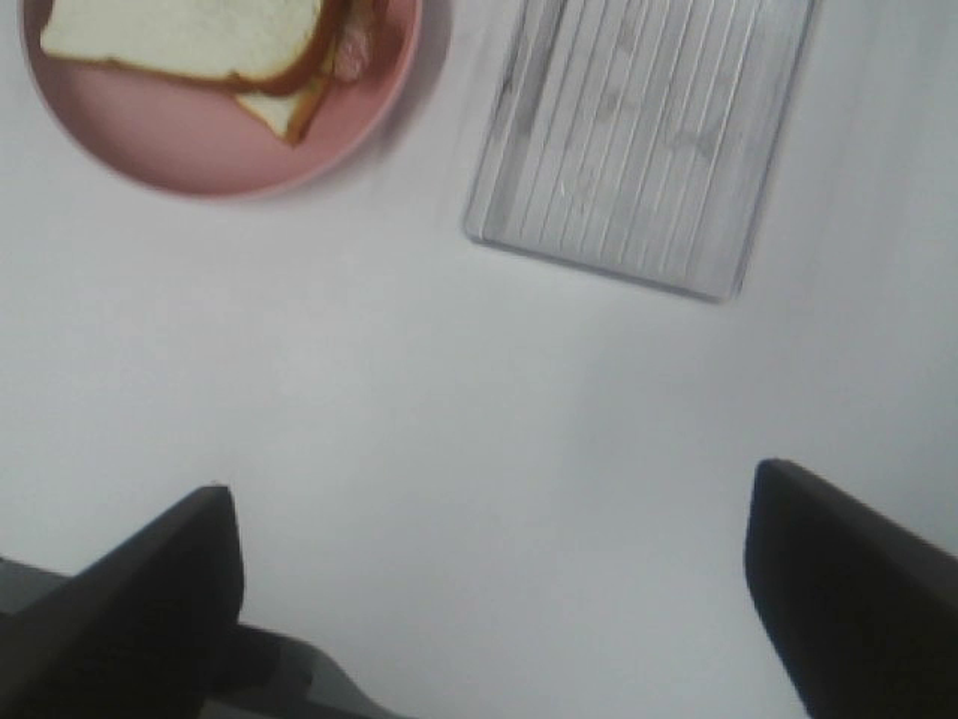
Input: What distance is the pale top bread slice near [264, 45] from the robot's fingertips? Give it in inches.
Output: Estimated at 11.7 in.
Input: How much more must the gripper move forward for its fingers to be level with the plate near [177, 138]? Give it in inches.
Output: Around 12.3 in forward.
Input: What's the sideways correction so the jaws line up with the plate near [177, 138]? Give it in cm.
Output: About 15.4 cm left.
